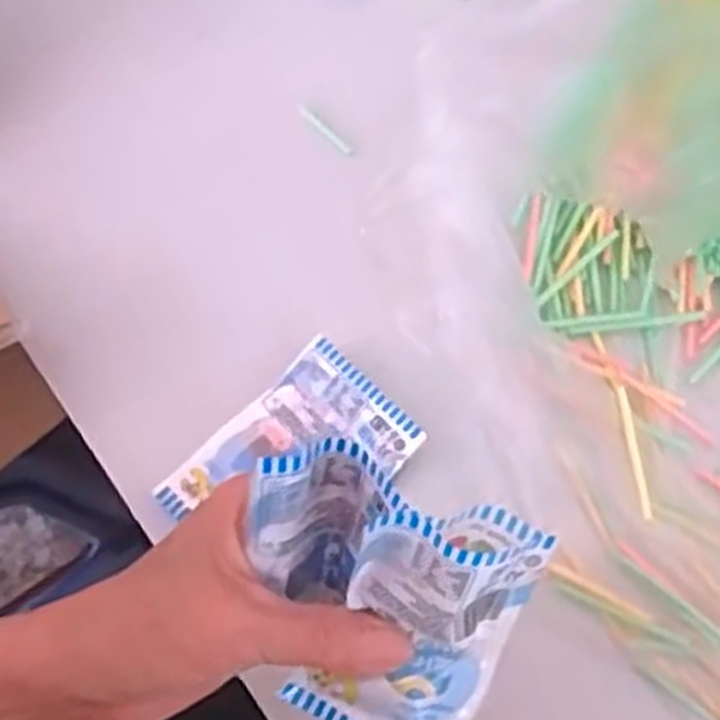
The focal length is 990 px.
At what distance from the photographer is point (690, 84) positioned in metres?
0.459

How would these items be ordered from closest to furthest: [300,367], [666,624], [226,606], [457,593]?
1. [457,593]
2. [226,606]
3. [666,624]
4. [300,367]

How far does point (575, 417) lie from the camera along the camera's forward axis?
1.442 feet

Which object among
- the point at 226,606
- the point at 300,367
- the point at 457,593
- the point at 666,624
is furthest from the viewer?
the point at 300,367

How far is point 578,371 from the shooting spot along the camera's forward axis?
448 mm

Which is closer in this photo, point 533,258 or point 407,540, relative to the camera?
point 407,540

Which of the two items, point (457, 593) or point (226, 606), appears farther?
point (226, 606)

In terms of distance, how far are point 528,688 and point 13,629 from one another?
0.207 m

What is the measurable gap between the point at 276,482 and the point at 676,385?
231mm

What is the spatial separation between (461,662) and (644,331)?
8.22 inches

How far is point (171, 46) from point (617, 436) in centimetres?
31.9

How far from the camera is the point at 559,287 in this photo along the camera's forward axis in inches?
18.50

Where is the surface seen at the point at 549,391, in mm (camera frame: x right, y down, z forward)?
(85, 14, 442)

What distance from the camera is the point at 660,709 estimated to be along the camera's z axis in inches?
15.55

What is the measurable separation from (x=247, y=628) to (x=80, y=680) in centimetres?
5.6

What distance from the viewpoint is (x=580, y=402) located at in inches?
17.41

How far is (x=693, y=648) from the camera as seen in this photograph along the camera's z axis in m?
0.397

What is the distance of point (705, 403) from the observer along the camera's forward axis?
443mm

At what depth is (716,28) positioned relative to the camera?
1.478 ft

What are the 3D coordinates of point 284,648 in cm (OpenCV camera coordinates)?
(-2.4, 9.2, 30.9)

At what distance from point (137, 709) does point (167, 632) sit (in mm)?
43

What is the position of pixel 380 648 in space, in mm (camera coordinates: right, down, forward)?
(6, 92, 308)

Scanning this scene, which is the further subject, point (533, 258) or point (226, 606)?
point (533, 258)
